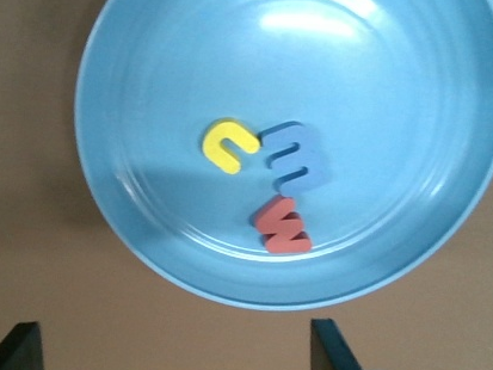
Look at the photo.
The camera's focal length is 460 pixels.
Q: Is the sky blue plate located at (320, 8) left or right of the gripper, and by how much?
A: right 2.5 inches
Q: Along the approach direction, how far must the gripper still advance to reach the sky blue plate?
A: 2.3 inches
